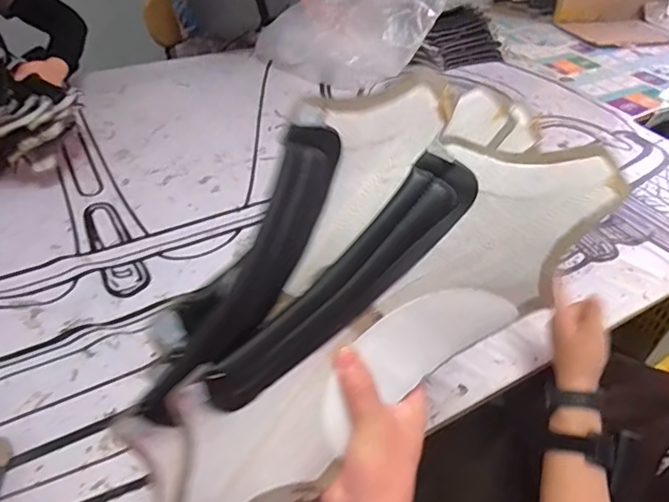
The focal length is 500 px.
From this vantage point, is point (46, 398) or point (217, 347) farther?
point (46, 398)

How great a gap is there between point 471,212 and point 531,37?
61.49 inches

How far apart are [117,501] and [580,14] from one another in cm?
191.9

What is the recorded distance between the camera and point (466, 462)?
737mm

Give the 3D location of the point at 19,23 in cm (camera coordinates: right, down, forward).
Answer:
(-90.2, -65.2, 151.0)

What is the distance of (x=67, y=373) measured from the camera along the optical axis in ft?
2.12

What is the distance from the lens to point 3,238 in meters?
0.88

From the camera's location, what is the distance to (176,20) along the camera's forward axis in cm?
178.9

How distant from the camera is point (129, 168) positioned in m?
1.05

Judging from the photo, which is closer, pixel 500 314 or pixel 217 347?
pixel 217 347

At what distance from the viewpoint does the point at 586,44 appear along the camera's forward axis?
1.58 meters

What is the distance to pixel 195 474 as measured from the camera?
358 mm

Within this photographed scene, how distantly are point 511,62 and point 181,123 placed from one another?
93.3 centimetres

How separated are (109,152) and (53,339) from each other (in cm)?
52.9

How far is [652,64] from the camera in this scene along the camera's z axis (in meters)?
1.45

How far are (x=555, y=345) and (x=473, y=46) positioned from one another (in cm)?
112.2

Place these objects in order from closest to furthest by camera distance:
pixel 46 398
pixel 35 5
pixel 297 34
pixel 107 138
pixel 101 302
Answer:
pixel 46 398 → pixel 101 302 → pixel 107 138 → pixel 297 34 → pixel 35 5

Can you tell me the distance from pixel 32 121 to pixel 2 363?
46.4 centimetres

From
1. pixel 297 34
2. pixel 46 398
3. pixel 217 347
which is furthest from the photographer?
pixel 297 34

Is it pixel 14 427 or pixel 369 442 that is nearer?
pixel 369 442

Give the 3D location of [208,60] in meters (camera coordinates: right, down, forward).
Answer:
(-0.369, -0.557, 1.513)

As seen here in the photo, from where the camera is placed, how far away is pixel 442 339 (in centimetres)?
36.8

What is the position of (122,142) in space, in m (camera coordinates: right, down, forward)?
(-0.462, -0.236, 1.130)
